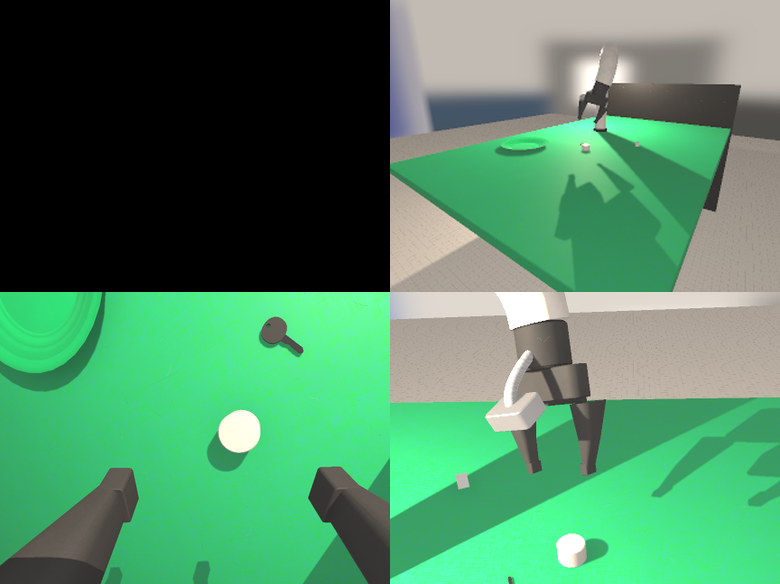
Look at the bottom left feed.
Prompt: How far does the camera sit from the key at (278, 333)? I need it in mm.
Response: 200 mm

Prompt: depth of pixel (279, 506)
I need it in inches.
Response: 9.4 in

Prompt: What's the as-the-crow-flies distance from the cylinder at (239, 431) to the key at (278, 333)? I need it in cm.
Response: 9.9 cm

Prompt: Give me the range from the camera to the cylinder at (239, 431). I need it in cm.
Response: 20.7 cm

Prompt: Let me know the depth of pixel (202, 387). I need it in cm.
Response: 23.7 cm

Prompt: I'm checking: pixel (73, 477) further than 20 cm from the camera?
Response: Yes

